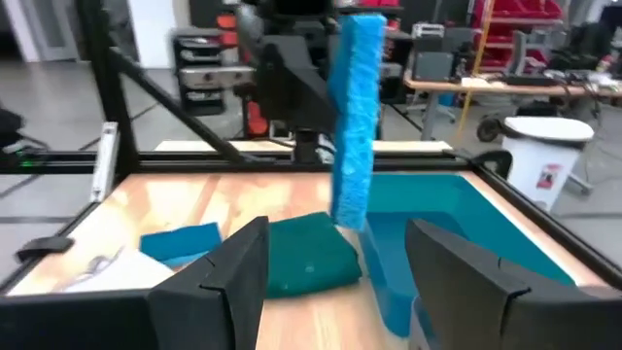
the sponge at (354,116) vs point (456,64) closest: the sponge at (354,116)
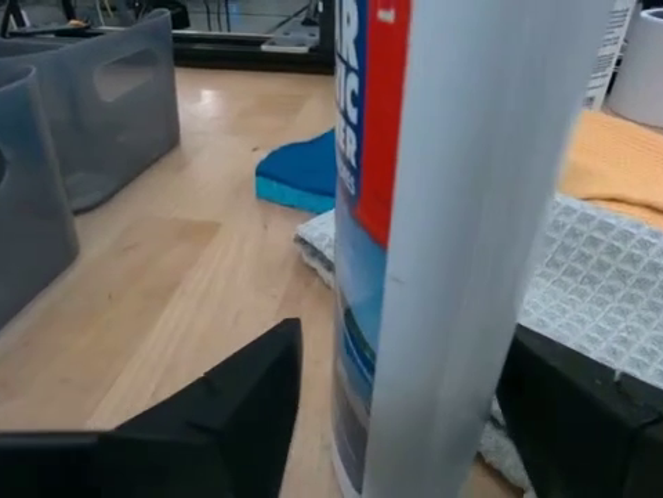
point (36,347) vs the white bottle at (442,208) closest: the white bottle at (442,208)
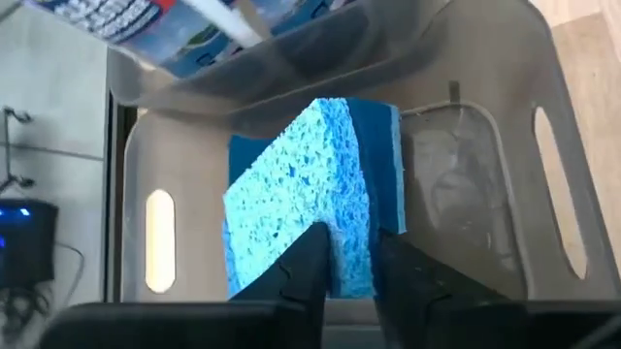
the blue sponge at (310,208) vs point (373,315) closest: the blue sponge at (310,208)
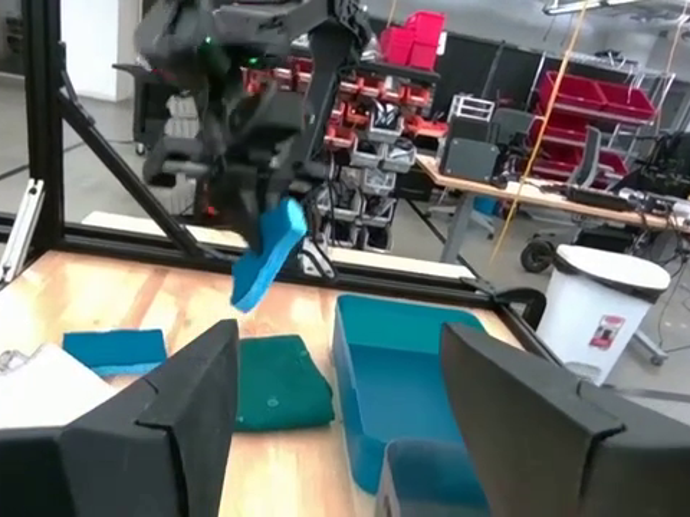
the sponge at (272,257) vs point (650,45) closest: the sponge at (272,257)
